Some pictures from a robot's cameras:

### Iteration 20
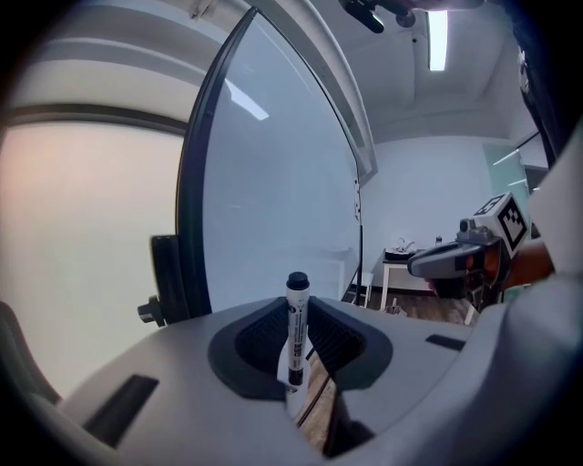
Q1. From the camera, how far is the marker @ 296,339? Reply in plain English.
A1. The distance between the camera and the marker @ 296,339 comes out to 4.2 in.

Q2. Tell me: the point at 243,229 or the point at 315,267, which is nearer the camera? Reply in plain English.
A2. Of the point at 243,229 and the point at 315,267, the lower depth value goes to the point at 243,229.

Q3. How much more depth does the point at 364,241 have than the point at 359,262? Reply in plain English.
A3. The depth gap between the point at 359,262 and the farther point at 364,241 is 40.7 in.


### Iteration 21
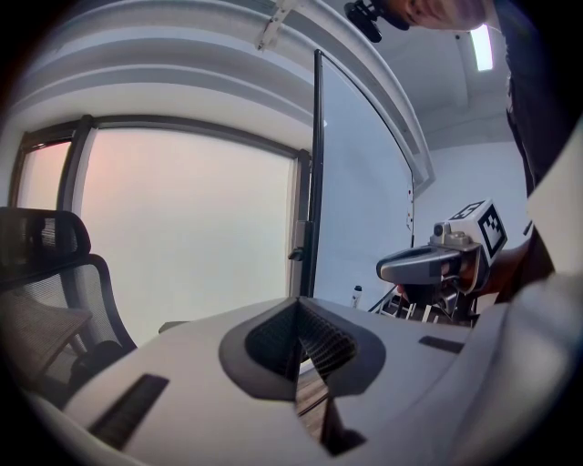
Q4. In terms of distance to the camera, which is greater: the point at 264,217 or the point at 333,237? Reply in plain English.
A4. Of the two, the point at 264,217 and the point at 333,237, the farther is the point at 264,217.

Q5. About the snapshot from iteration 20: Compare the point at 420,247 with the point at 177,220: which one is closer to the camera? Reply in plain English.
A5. Looking at the point at 420,247 and the point at 177,220, the camera sits closer to the point at 177,220.

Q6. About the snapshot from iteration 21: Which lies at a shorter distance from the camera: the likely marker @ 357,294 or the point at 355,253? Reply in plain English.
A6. When the likely marker @ 357,294 and the point at 355,253 are compared by distance to the camera, the closer is the likely marker @ 357,294.

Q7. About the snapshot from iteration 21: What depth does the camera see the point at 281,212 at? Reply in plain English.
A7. Seen from the camera, the point at 281,212 lies at a depth of 42.1 in.

